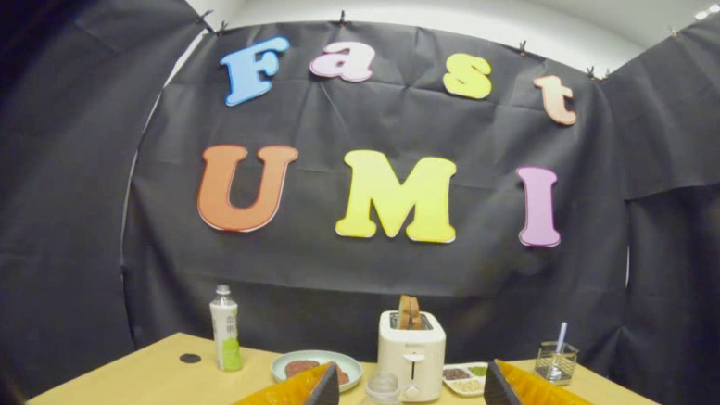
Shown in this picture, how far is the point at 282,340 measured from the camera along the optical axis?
73.4 cm

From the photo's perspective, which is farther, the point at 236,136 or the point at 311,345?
the point at 236,136

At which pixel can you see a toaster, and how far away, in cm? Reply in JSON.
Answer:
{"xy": [411, 355], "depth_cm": 44.2}

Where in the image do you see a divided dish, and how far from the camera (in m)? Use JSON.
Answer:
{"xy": [466, 378], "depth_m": 0.514}

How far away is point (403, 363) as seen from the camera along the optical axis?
1.441ft

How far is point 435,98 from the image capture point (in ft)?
3.163

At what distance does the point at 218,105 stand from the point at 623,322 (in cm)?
176.0

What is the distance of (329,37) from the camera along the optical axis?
1.046 meters

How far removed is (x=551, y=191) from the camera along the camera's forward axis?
860 millimetres

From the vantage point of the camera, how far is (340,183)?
0.869 m

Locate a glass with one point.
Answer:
(556, 362)

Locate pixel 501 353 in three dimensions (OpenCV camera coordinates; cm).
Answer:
(42.0, 52.1, 72.1)

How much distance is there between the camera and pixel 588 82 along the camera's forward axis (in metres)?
1.012

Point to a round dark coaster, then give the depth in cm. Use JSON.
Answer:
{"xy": [190, 359], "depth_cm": 53.6}

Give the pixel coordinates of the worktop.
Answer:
(122, 401)

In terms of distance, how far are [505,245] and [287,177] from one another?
0.690 m

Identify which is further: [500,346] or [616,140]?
[616,140]

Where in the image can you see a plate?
(320, 357)

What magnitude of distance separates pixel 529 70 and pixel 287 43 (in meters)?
1.016

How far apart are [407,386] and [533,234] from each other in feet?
2.193

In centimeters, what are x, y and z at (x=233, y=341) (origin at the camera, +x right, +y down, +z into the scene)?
(-29.3, 32.4, 54.2)

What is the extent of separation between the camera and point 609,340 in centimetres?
69.1
